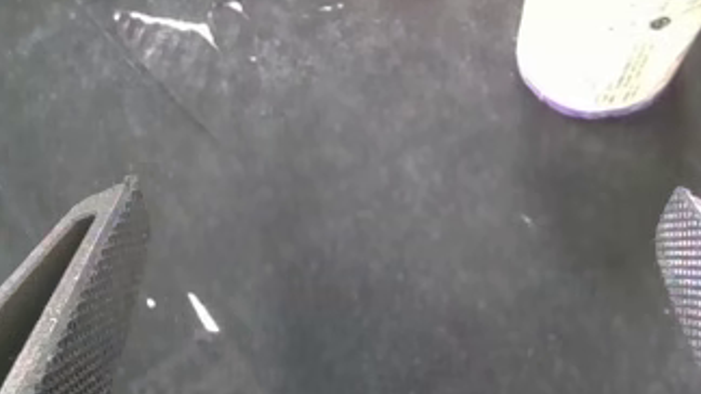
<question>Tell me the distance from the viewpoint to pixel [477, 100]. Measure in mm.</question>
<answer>299</answer>
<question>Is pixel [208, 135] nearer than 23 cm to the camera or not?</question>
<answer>no</answer>
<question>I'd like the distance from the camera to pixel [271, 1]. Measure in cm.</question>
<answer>33.2</answer>
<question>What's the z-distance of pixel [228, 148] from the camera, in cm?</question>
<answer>30.8</answer>
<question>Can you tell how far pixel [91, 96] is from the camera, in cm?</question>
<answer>32.8</answer>
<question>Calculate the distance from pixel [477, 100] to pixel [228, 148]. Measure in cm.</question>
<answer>10.9</answer>
